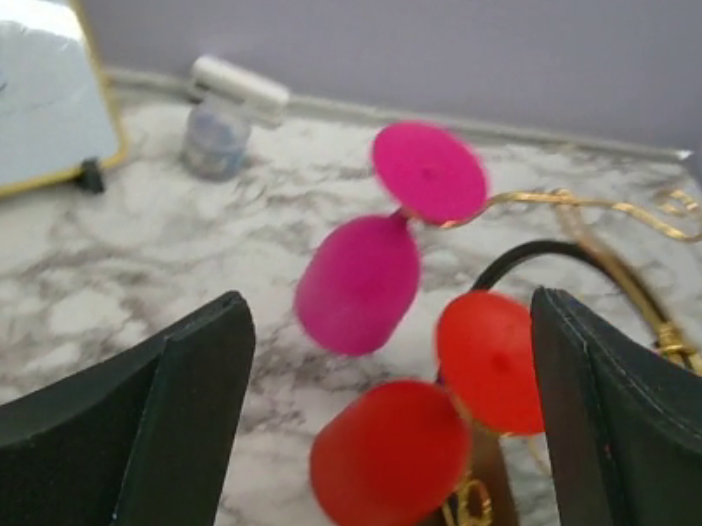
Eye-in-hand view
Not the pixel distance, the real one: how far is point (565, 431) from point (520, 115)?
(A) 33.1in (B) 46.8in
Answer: A
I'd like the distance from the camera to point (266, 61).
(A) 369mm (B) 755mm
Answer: B
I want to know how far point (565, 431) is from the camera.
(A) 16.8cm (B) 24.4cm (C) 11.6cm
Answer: C
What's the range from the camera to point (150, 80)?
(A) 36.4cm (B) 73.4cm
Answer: B
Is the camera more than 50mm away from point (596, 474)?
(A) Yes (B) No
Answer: A
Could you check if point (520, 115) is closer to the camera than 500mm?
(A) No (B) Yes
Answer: A
